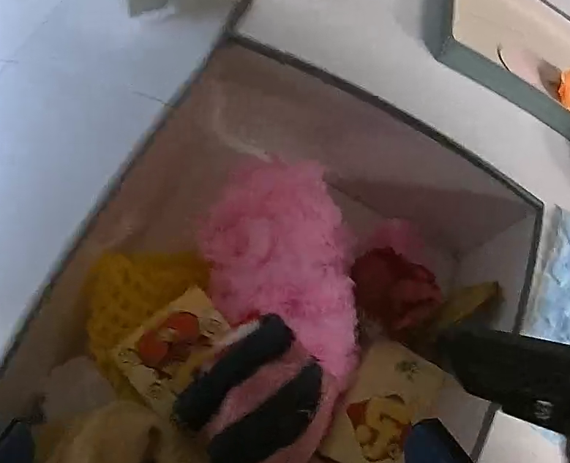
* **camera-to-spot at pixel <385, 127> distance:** 0.240 m
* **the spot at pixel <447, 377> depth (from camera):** 0.235 m
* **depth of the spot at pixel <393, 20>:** 0.415 m
